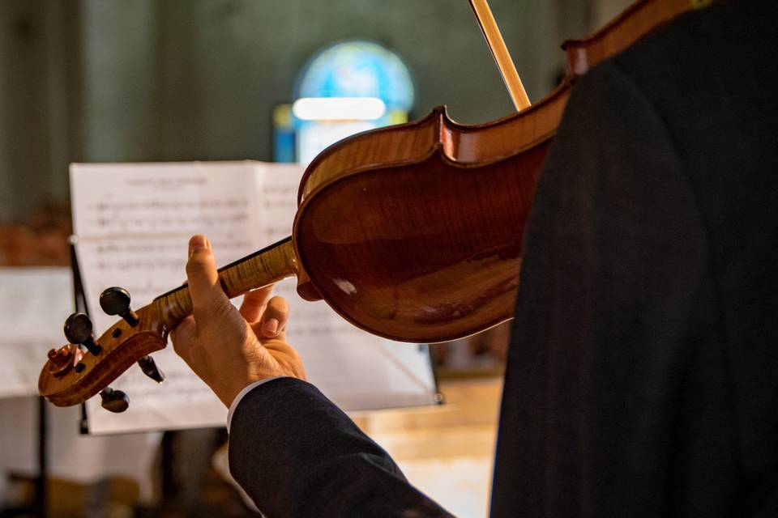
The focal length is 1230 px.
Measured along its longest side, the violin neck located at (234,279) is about 12.4 cm.
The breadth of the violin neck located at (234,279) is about 2.7 cm.
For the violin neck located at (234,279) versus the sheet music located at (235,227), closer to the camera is the violin neck.
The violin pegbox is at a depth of 105.7 cm.
